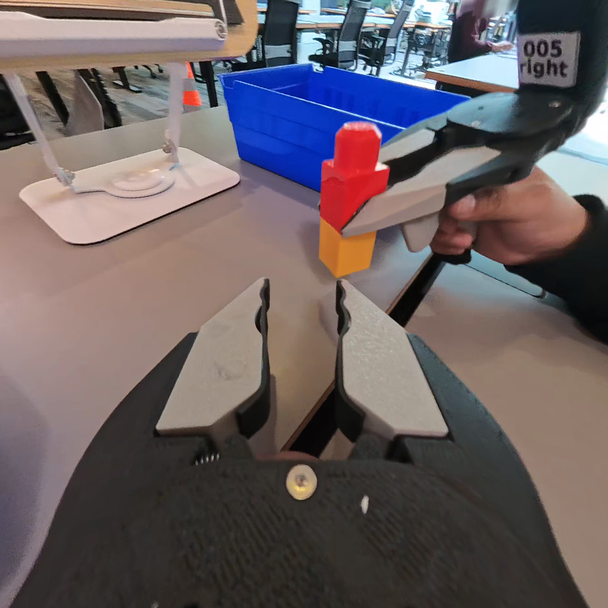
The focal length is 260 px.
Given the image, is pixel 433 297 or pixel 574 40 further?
pixel 433 297

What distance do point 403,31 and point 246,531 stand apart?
22.056 feet

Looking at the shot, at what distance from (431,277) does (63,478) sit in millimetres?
323

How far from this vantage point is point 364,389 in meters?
0.073

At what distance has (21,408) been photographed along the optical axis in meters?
0.160

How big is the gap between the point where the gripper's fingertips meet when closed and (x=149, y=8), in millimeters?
275

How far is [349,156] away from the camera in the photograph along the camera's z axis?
0.150 metres

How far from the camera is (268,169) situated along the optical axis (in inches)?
15.50

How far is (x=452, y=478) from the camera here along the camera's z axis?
54 mm

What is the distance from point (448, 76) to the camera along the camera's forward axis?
1.349 meters

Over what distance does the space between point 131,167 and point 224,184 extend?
0.442ft

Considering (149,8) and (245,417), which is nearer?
(245,417)

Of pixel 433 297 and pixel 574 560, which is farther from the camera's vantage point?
pixel 433 297

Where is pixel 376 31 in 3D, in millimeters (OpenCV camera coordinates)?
(1039, -3935, 3679)

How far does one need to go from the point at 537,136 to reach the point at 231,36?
0.307 meters

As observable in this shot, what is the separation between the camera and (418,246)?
0.194m

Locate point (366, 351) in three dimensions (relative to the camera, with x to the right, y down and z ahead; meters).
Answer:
(0.021, 0.016, 0.085)

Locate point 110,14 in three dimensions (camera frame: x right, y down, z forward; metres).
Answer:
(-0.150, -0.225, 0.198)

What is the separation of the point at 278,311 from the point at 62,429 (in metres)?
0.158

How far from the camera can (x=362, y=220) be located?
163 millimetres

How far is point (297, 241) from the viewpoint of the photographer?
288 mm

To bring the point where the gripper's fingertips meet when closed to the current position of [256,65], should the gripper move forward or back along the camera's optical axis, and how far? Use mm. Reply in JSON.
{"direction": "forward", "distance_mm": 2143}

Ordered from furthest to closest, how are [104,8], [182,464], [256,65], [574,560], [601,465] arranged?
[256,65] → [104,8] → [601,465] → [574,560] → [182,464]

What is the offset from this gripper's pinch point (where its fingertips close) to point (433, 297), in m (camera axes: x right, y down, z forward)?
(0.125, 0.009, 0.094)

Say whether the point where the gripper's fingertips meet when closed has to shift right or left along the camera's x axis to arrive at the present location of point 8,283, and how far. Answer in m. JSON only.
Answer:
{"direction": "left", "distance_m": 0.257}

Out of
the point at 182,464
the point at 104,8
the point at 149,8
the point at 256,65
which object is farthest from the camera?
the point at 256,65
